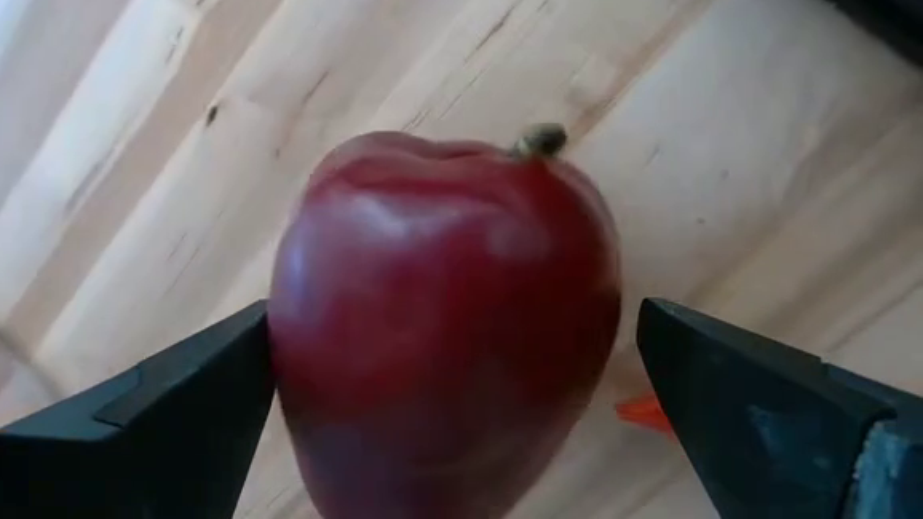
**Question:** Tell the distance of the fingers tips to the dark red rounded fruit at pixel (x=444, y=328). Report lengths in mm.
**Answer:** 33 mm

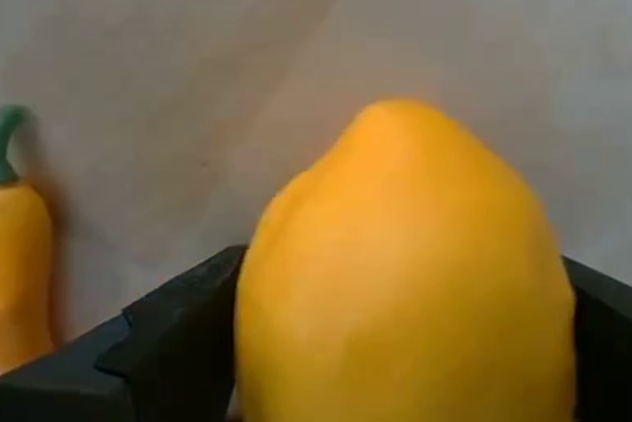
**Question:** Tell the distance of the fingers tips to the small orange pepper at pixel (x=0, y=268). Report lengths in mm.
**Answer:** 71 mm

